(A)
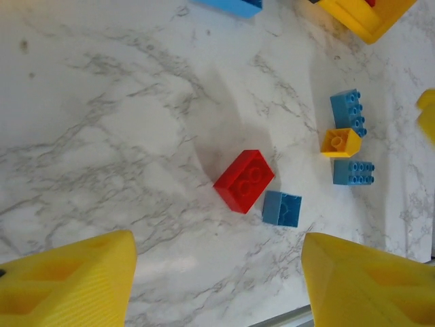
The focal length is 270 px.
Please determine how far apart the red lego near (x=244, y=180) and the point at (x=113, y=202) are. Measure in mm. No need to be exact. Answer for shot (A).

106 millimeters.

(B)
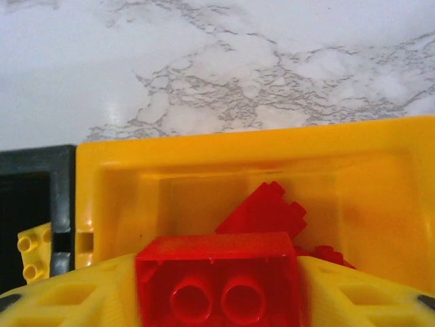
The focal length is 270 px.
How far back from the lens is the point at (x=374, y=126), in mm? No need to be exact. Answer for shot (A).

405 millimeters.

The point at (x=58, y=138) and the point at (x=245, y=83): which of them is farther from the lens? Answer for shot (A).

The point at (x=245, y=83).

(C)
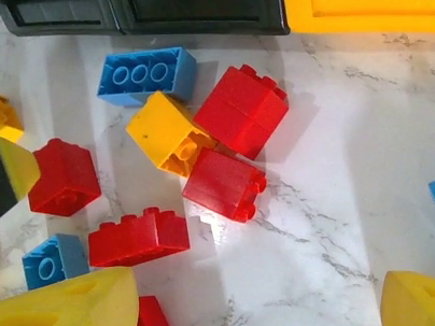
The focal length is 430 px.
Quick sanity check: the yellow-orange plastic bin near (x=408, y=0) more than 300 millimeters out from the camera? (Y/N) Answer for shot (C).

N.

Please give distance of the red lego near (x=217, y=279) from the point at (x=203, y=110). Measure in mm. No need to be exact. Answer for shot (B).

116 millimeters.

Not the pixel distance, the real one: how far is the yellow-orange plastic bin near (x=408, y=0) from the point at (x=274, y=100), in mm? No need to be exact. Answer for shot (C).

83 millimeters.

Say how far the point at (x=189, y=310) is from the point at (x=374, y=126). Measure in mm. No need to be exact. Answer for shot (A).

369 millimeters.

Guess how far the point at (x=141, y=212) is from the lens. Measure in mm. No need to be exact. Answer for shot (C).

282 millimeters.

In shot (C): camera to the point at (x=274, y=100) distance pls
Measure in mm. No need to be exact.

228 millimeters.

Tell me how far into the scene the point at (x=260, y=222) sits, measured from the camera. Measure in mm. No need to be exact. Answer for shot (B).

141 millimeters.

